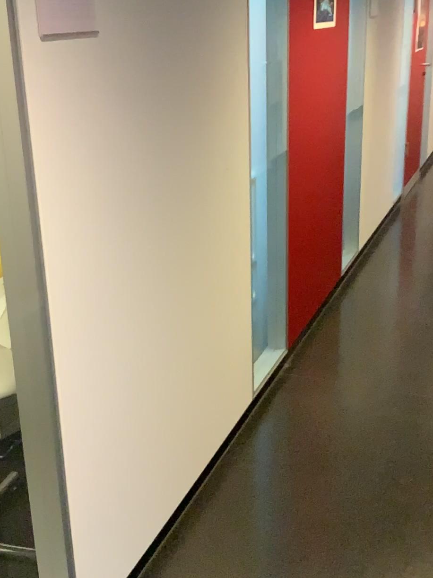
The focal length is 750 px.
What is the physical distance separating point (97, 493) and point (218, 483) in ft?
2.56

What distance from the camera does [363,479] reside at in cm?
260

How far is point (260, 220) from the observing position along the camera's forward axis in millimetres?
3088

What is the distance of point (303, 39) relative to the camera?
127 inches

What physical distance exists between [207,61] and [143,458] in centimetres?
118

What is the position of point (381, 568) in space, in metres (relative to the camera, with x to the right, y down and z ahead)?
(0.47, 0.80, 2.20)

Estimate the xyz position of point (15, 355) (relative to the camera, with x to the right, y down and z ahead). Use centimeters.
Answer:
(-43, 14, 166)

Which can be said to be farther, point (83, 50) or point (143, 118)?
point (143, 118)

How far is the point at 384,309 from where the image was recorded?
4.02 metres

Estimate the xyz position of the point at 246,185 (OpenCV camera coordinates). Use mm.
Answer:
(116, -403, 2916)

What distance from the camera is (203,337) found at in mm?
2488

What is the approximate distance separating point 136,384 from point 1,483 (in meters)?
0.88

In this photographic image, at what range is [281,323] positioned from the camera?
340 centimetres

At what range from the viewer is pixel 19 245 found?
62.2 inches

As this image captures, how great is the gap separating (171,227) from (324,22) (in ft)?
5.90

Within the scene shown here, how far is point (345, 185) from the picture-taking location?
13.7 feet

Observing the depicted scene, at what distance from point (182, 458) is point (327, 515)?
50 cm

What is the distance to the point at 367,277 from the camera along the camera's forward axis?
4.48 meters

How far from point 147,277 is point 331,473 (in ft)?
3.55
